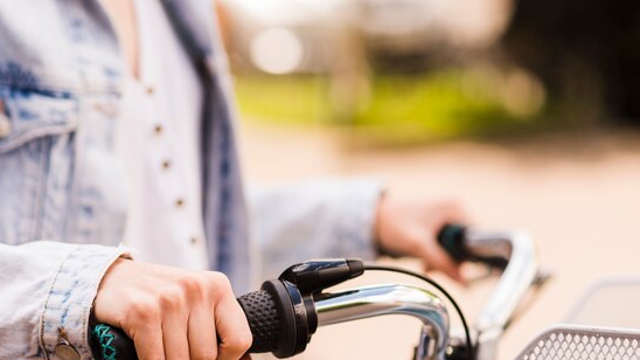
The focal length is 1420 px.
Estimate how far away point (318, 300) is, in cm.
104.3
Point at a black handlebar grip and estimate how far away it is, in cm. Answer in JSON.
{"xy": [255, 307], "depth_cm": 101.5}
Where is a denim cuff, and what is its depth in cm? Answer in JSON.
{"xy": [74, 306], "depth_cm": 99.3}
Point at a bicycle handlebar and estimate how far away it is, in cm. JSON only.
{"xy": [306, 303], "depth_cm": 103.1}
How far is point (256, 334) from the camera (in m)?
1.009
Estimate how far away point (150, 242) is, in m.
1.355
